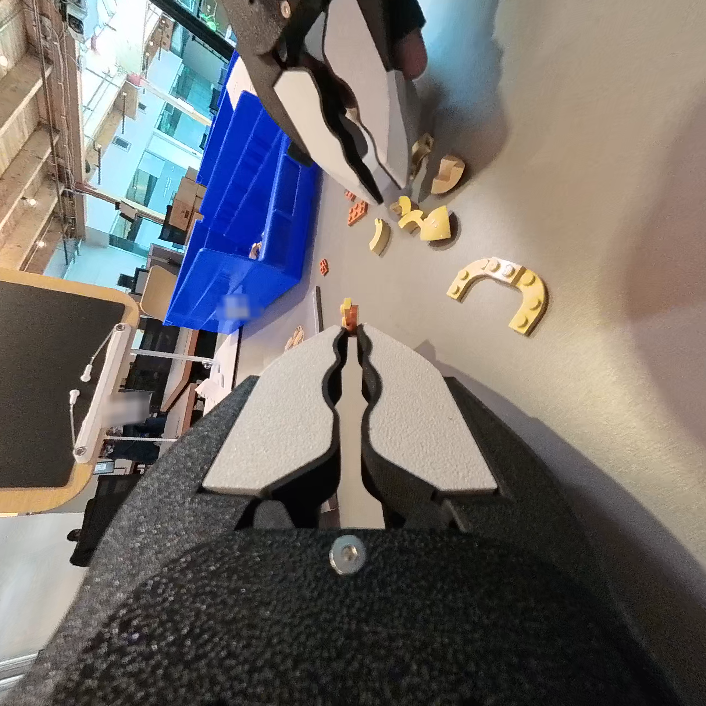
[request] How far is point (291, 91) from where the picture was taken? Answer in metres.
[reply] 0.180
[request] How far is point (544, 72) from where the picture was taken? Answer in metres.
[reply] 0.142
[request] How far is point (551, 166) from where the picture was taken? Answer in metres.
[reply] 0.129
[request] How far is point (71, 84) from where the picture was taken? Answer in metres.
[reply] 4.459
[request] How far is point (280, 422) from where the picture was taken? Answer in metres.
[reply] 0.078
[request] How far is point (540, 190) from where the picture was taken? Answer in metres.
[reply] 0.130
